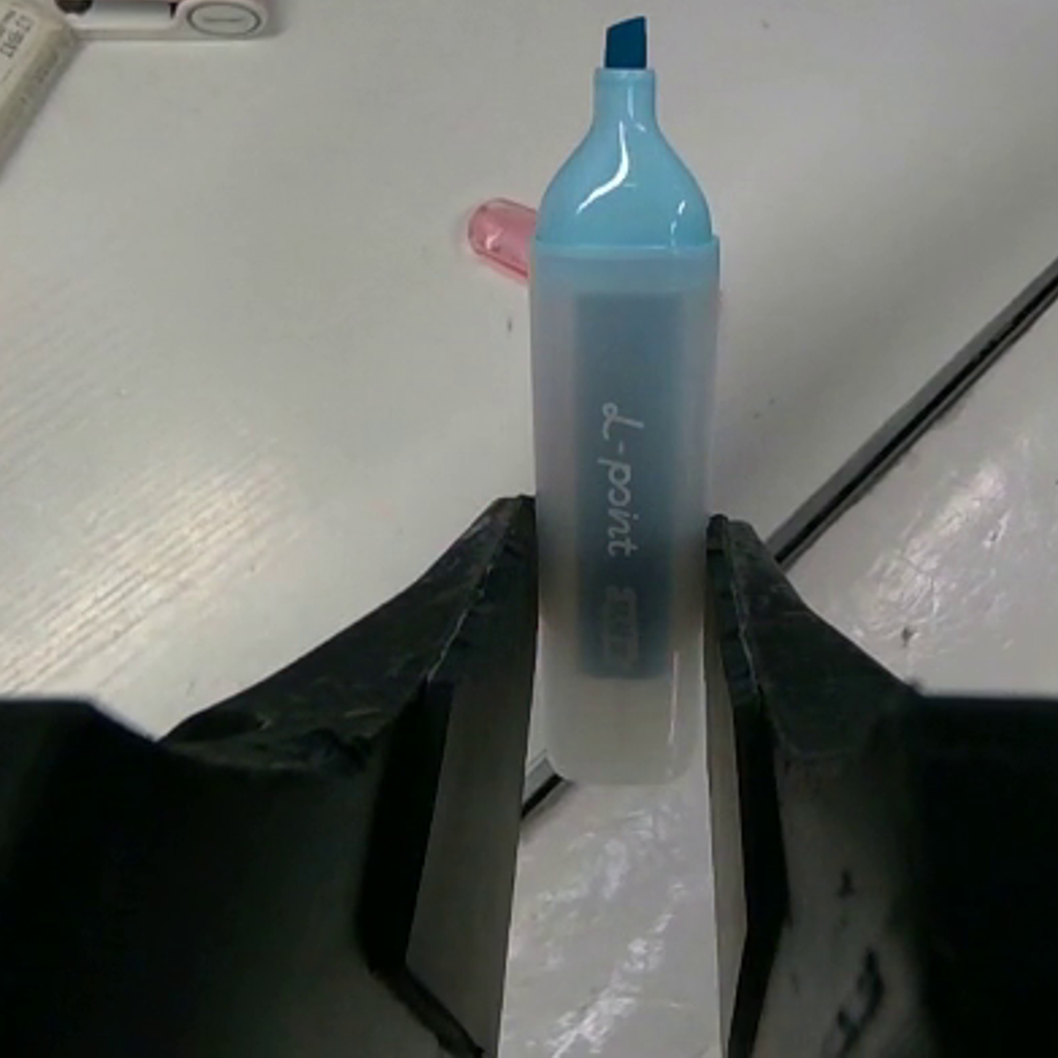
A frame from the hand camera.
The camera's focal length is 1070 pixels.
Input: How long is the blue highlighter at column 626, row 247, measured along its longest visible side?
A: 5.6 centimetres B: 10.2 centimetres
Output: B
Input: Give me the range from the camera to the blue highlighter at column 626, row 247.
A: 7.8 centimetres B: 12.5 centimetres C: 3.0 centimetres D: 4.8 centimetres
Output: B
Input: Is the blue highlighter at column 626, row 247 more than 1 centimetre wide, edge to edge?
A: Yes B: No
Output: A
